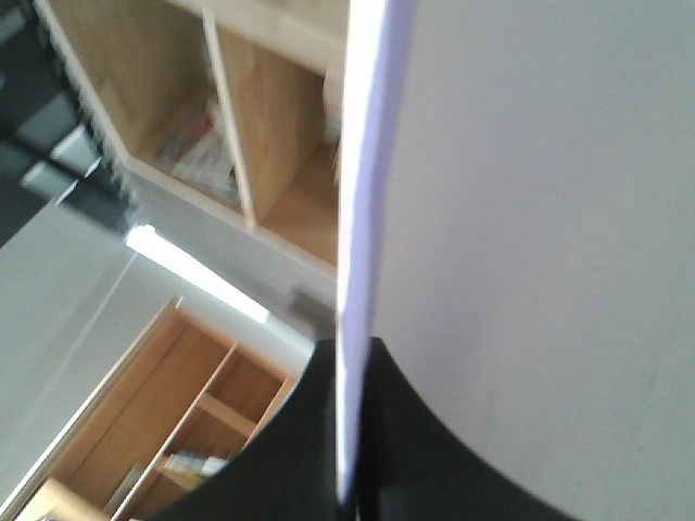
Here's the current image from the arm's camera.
Operator: Range to point column 300, row 407 in millimeters? Answer in a sentence.
Robot: The picture puts point column 300, row 407 at a depth of 86 millimetres.
Operator: Could you estimate how far point column 252, row 161 is from the camera in millimeters? Answer in a sentence.
Robot: From where the picture was taken, point column 252, row 161 is about 925 millimetres away.
Operator: Looking at this photo, what's the depth of point column 119, row 23 in millimeters? Answer in a sentence.
Robot: The camera sees point column 119, row 23 at a depth of 930 millimetres.
Operator: Order point column 262, row 218 and point column 617, row 122 by distance to the camera: which is closest? Answer in a sentence.
Robot: In the depth comparison of point column 262, row 218 and point column 617, row 122, the closer one is point column 617, row 122.
Operator: In terms of distance to the camera, which is greater: point column 206, row 159 or point column 391, row 333? Answer in a sentence.
Robot: Of point column 206, row 159 and point column 391, row 333, the more distant from the viewpoint is point column 206, row 159.
Operator: Work out how far point column 617, row 122 is from point column 262, row 218. [millimeters] Answer in a sentence.
Robot: The estimated distance from point column 262, row 218 to point column 617, row 122 is 829 millimetres.
